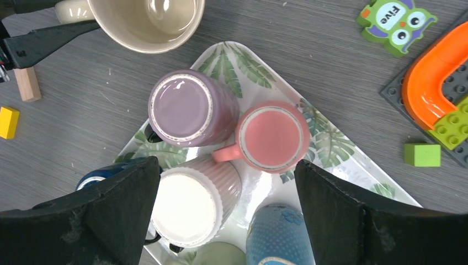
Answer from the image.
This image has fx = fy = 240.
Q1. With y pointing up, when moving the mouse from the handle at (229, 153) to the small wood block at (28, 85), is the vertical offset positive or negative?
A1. positive

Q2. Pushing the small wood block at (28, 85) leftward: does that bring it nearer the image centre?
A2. no

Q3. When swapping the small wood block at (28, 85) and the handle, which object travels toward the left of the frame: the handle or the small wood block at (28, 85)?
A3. the handle

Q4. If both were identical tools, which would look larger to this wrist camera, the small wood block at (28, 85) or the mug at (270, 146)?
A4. the mug

